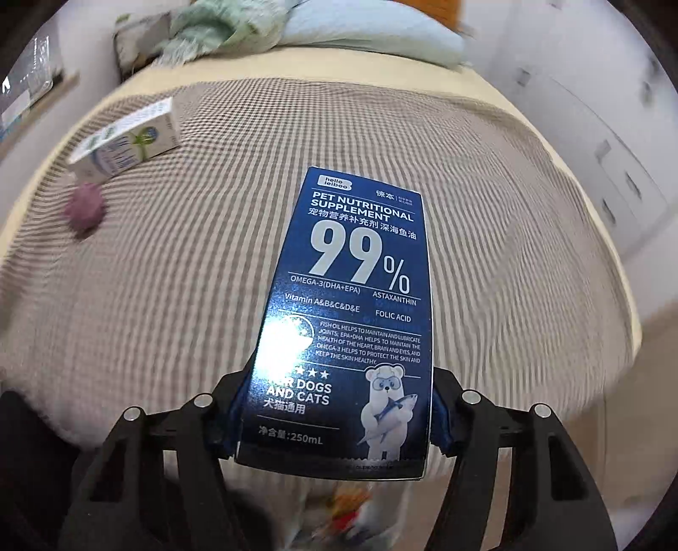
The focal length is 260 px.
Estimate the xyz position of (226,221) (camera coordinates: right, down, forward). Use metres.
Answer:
(-0.132, -0.071, 0.284)

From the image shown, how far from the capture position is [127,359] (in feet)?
0.634

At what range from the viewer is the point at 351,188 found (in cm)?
12.3

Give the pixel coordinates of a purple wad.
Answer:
[85,208]

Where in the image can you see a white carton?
[126,140]

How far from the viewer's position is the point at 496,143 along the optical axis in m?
0.501

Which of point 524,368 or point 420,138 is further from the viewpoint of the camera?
point 420,138

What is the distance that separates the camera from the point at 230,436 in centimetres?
6.1

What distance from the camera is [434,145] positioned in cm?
43.2

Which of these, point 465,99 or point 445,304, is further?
point 465,99

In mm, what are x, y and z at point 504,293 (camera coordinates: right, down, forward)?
(221, 15, 296)

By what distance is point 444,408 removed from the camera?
0.070 meters

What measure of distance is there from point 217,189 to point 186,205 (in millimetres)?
48

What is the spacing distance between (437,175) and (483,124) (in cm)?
38.5

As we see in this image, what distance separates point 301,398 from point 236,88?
0.695 metres

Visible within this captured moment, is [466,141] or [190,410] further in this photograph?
[466,141]

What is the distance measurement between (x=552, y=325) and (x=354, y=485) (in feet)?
1.117

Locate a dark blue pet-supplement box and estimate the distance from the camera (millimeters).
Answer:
(348, 313), 91 millimeters

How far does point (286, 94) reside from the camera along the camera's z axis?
0.472m

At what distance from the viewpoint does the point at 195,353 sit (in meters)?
0.213
